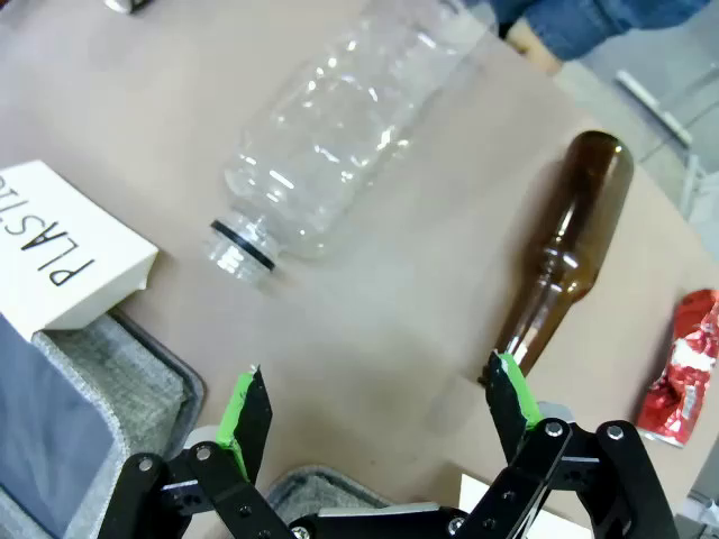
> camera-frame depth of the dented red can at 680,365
10.1 inches
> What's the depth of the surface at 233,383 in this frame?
9.3 inches
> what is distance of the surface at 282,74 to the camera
10.5 inches
